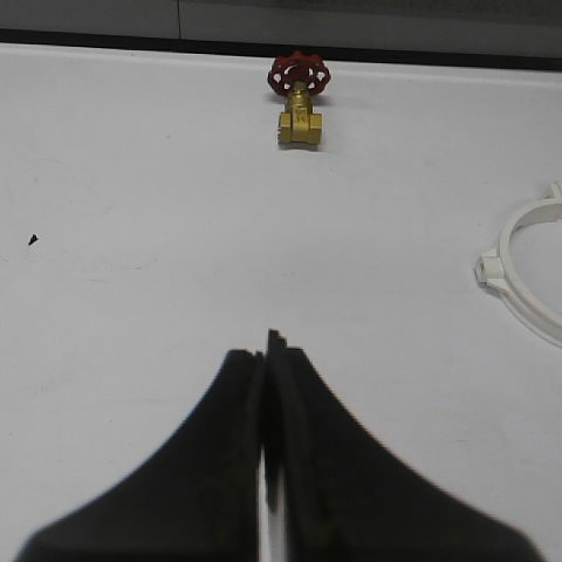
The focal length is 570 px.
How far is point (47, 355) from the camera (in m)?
0.346
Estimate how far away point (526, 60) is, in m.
0.556
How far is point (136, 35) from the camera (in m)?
0.542
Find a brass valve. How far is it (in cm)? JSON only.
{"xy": [297, 76], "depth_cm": 48.2}
